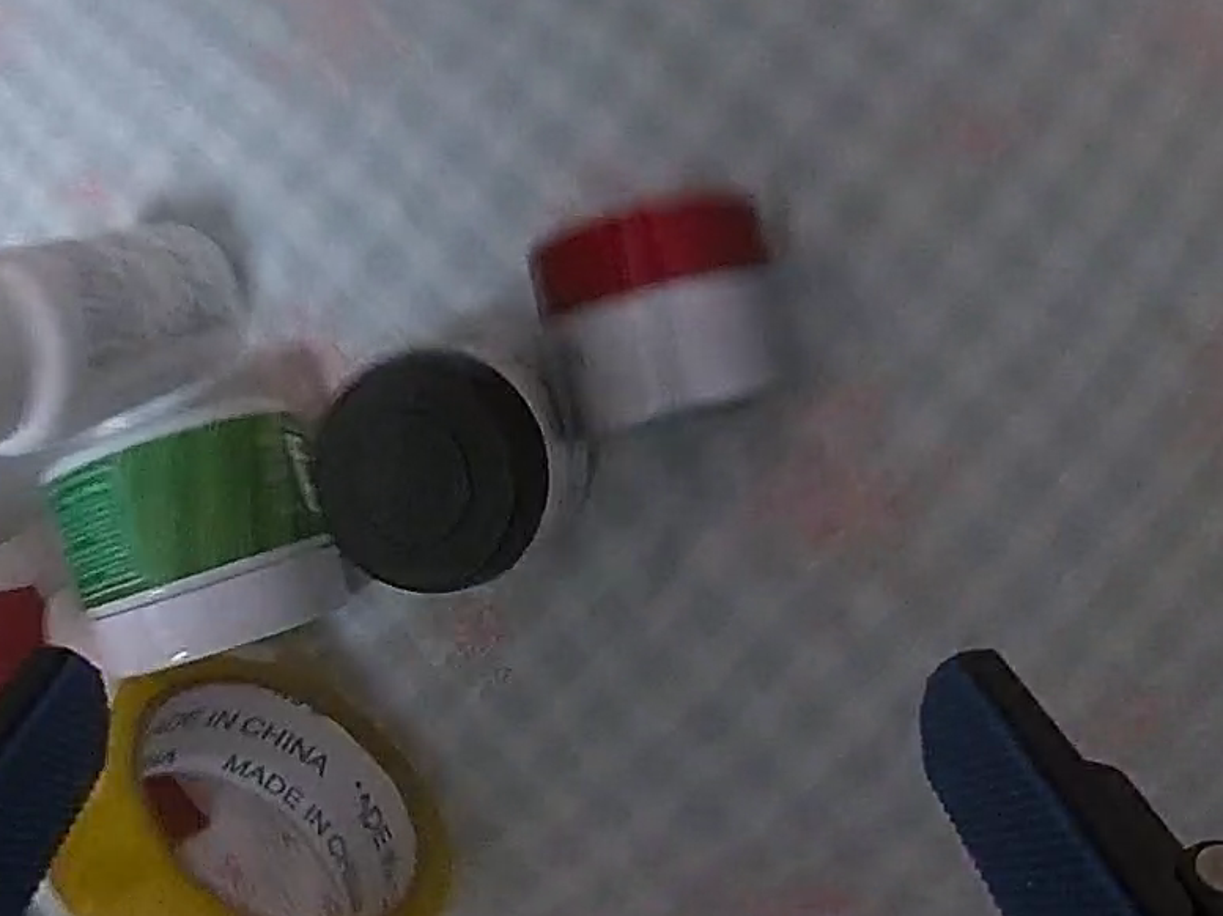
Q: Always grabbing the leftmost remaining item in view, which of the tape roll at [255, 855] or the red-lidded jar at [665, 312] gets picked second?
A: the red-lidded jar
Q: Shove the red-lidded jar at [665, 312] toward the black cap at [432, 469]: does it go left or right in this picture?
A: left
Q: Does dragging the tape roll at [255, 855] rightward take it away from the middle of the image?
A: no
